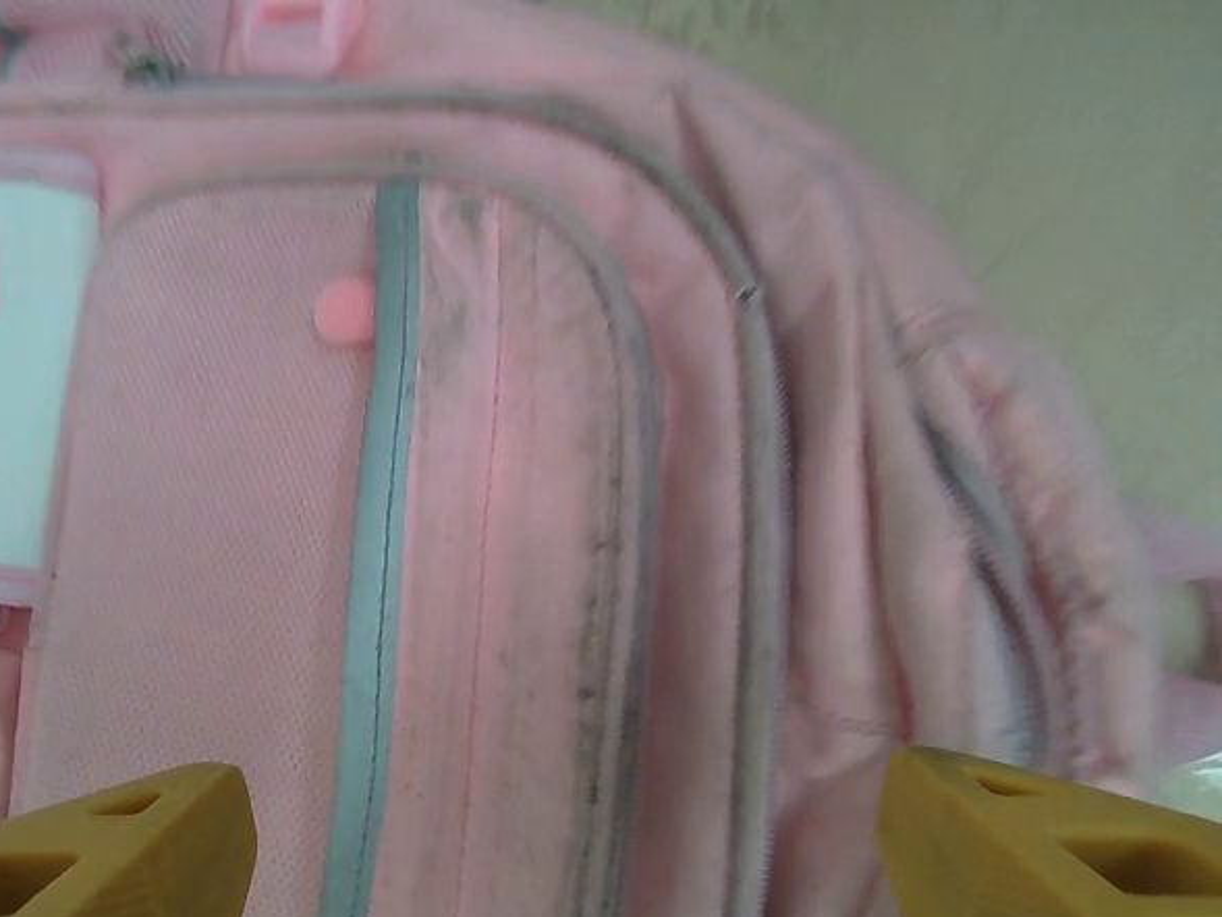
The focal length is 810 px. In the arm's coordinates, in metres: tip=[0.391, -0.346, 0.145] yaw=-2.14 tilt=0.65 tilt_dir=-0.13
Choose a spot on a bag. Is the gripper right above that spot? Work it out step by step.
Bag: at (445, 420)
Going straight down, the gripper lands at: (650, 720)
Offset right in the picture ≈ -0.038 m
Offset up in the picture ≈ 0.056 m
Picture right, in the arm's axes = (cos(yaw), sin(yaw)) = (cos(-2.14), sin(-2.14)) = (-0.539, -0.842)
Picture up, in the arm's axes = (-sin(yaw), cos(yaw)) = (0.842, -0.539)
Move = offset right × picture right + offset up × picture up = -0.038 × (-0.539, -0.842) + 0.056 × (0.842, -0.539) = (0.068, 0.002) m
Goal = tip + move = (0.391, -0.346) + (0.068, 0.002) = (0.459, -0.344) m
Length of the move = √(0.068² + 0.002²) = 0.068 m
Lined up (within 0.02 m)? 0.068 ≥ 0.02, so no
